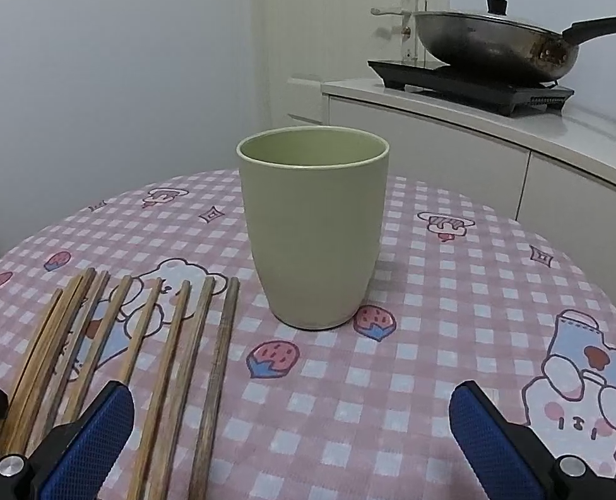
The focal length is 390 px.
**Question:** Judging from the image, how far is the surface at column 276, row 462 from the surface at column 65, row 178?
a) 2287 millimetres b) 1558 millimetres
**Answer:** b

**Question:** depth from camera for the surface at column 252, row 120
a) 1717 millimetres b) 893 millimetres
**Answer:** a

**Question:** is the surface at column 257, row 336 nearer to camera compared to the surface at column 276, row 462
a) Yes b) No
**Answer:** b

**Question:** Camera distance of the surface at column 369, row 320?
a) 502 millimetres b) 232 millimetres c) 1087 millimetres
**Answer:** b

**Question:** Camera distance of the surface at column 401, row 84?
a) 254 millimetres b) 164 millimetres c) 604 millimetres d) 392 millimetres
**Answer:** c

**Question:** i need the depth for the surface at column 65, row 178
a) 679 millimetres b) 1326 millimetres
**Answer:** b

